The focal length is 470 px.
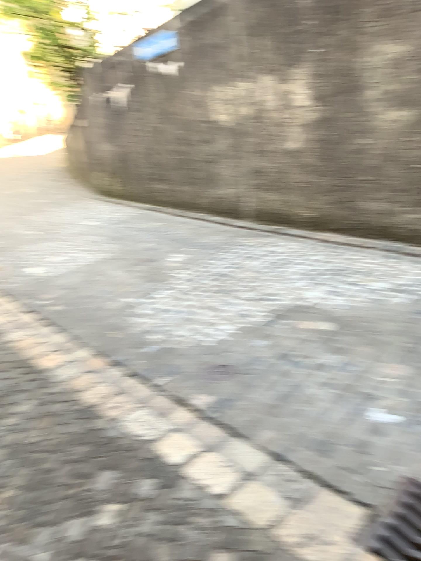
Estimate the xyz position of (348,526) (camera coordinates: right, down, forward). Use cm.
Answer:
(44, 80, 150)

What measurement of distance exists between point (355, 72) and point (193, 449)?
3.39 meters

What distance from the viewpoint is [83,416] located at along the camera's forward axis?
225cm

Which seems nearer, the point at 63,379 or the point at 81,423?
the point at 81,423

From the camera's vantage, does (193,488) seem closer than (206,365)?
Yes

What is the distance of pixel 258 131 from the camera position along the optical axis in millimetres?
4910

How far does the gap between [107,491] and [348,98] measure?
11.8 ft

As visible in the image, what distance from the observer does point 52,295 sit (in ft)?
13.1

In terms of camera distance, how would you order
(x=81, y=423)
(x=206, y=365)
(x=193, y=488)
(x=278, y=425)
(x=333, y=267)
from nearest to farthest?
(x=193, y=488), (x=278, y=425), (x=81, y=423), (x=206, y=365), (x=333, y=267)

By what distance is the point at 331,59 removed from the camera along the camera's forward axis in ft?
13.3

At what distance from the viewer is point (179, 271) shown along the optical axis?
4086 millimetres

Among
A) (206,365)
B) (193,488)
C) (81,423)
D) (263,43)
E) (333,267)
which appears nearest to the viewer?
(193,488)

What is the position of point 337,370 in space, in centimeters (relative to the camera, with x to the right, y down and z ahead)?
(64, 46, 235)

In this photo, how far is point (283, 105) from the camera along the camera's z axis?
15.1 ft

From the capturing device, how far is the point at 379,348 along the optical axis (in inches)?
97.8

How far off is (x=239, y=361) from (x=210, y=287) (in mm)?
1167

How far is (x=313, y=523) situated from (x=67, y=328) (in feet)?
7.51

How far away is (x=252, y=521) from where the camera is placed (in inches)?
60.5

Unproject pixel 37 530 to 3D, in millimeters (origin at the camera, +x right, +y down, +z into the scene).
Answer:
(-623, 900, 1671)

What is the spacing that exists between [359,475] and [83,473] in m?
1.07

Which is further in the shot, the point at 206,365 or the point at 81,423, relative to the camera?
the point at 206,365

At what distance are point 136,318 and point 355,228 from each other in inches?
86.3

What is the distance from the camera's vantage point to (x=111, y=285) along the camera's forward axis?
4039 mm
